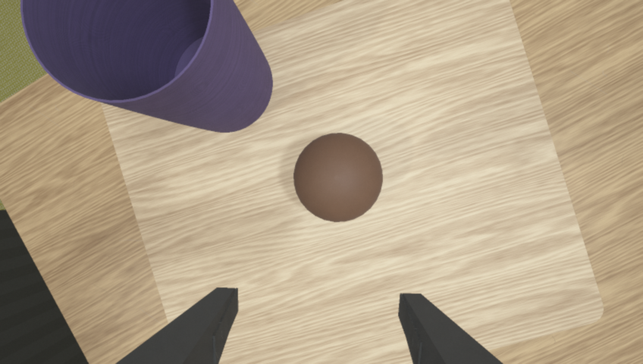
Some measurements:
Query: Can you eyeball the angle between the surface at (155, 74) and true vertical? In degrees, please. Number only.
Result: 2
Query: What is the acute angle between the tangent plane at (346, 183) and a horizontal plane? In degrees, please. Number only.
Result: 12
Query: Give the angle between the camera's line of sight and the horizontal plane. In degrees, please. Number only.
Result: 86
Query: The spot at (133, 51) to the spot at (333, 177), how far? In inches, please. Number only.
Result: 6.5
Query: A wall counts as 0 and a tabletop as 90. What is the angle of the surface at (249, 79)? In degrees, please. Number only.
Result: 1
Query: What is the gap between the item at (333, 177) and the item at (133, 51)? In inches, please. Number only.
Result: 2.0
